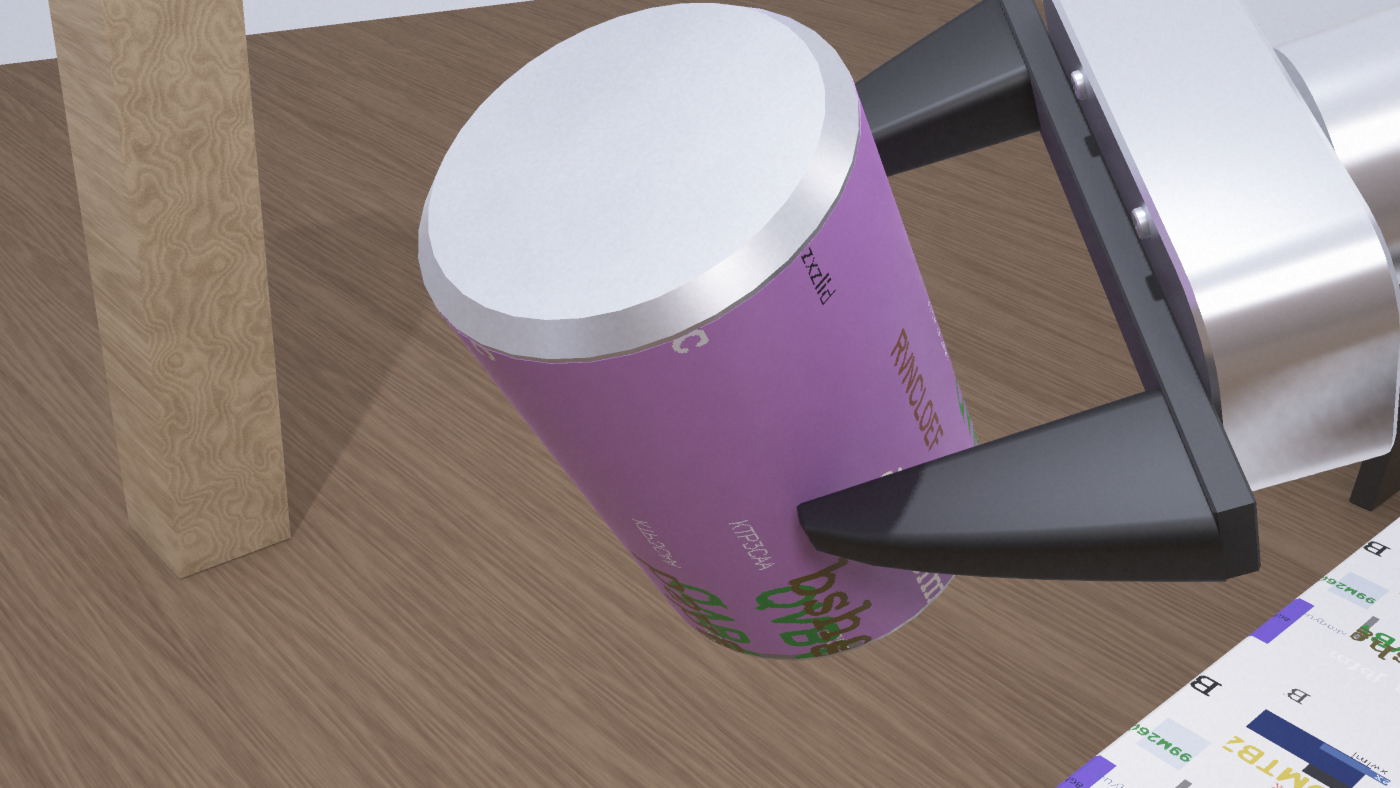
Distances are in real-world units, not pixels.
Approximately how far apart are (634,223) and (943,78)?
0.094 m

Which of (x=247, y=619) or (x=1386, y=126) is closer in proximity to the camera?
(x=1386, y=126)

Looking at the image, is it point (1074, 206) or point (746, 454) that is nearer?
point (746, 454)

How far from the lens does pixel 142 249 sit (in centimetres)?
165.0

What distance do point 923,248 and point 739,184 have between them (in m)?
3.000

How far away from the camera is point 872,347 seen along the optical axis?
8.52 inches

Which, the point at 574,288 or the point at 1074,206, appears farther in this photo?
the point at 1074,206

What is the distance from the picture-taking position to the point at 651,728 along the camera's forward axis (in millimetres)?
1672

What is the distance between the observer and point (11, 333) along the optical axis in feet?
8.136

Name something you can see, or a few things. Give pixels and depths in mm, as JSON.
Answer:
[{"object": "can", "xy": [702, 309], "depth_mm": 191}]

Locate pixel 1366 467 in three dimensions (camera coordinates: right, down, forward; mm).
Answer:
(1072, 118, 2215)

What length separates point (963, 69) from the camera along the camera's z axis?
0.872 feet

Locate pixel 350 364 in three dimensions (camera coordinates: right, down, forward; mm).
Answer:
(-624, -53, 2458)

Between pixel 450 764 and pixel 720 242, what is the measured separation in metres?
1.502

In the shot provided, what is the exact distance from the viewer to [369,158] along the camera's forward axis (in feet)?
11.286

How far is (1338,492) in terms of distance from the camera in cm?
228.3

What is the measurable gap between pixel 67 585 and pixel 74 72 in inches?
26.82

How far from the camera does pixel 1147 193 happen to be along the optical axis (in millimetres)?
208
